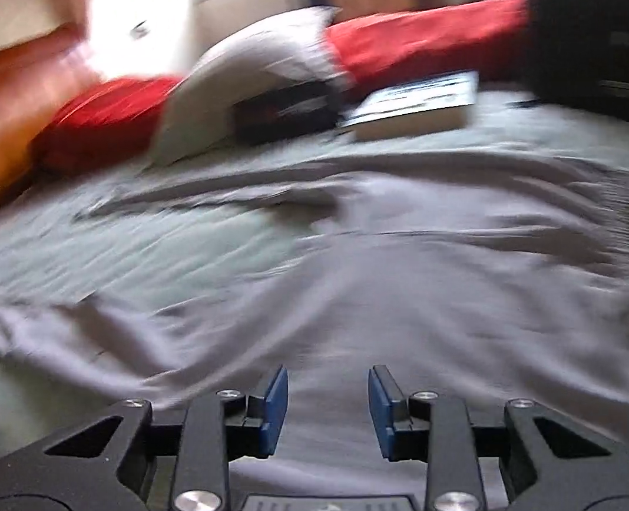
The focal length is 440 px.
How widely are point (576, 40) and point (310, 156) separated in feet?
1.459

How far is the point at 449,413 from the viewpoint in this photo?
0.084 m

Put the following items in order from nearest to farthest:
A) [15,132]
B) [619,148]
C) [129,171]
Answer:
[619,148] → [129,171] → [15,132]

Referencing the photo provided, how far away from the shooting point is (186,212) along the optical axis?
1.809ft

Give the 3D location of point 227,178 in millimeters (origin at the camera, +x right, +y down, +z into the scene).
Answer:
(-119, -105, 587)

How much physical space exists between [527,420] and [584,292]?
0.668 ft

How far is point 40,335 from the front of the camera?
1.263 ft

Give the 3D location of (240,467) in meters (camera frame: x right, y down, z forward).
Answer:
(-0.040, 0.111, 0.211)

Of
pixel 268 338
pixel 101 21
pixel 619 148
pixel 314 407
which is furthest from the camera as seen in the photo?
pixel 101 21

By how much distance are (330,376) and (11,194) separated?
1479 millimetres

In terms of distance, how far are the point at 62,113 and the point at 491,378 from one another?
4.510ft

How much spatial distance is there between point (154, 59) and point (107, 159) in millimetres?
1365

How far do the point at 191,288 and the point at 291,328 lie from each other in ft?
0.440

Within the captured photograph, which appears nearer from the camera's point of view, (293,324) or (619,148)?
(293,324)

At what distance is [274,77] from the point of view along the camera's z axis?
78.5 centimetres

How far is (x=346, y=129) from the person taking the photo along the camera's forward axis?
64.4 cm

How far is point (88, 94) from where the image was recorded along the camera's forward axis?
48.98 inches

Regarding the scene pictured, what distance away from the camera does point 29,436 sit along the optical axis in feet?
0.875

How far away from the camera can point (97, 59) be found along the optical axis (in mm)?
1649

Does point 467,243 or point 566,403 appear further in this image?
point 467,243

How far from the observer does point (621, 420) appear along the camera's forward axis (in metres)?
0.166

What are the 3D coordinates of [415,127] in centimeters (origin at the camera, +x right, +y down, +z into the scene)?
(14.3, -18.4, 59.9)

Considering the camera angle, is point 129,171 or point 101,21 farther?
point 101,21
